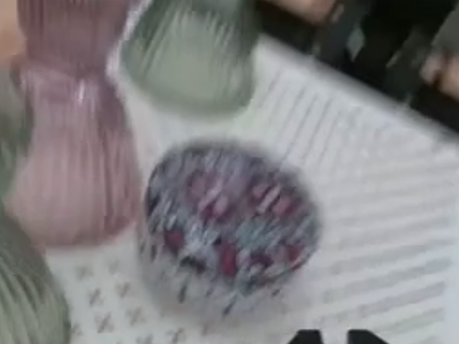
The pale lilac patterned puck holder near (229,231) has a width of 0.054m.
